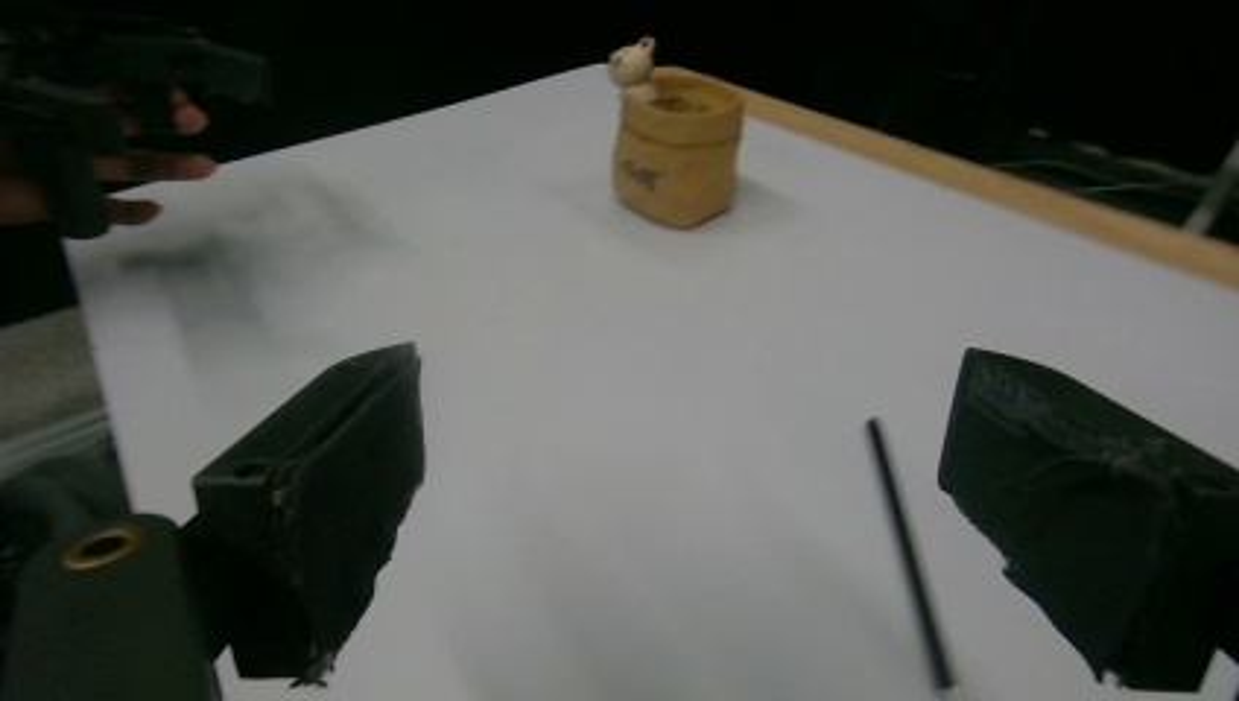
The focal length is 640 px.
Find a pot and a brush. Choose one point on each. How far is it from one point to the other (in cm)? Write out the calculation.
Pot: at (673, 150), depth ≈ 37.5 cm
Brush: at (910, 559), depth ≈ 22.8 cm
Offset across the image ≈ 20.8 cm
Depth offset = 37.5 - 22.8 = 14.7 cm
Total distance = sqrt(offset across the image^2 + depth offset^2) = sqrt(20.8^2 + 14.7^2) = 25.5 cm
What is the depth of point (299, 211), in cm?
44.6
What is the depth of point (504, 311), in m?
0.351
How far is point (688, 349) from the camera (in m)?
0.322
